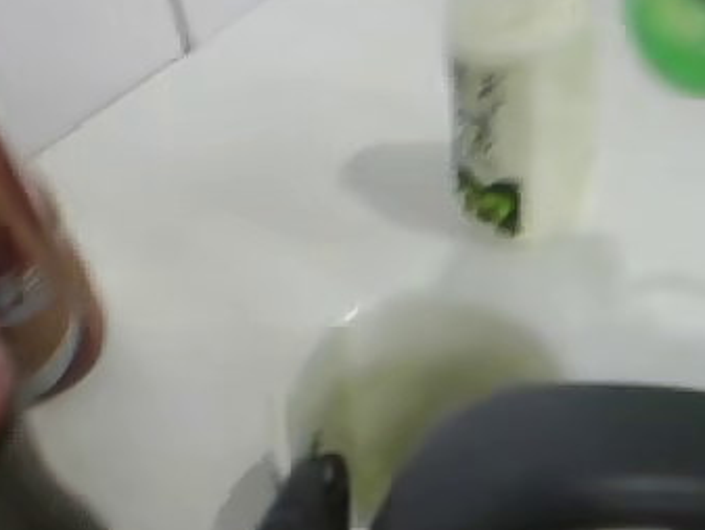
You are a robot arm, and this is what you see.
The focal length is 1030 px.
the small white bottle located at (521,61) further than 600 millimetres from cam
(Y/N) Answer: N
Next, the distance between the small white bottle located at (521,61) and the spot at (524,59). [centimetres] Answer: 0.1 centimetres
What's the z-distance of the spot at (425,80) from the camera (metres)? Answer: 0.502 metres
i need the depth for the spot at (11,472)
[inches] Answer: 10.0 inches
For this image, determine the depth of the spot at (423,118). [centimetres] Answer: 48.3 centimetres
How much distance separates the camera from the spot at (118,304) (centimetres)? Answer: 42.3 centimetres
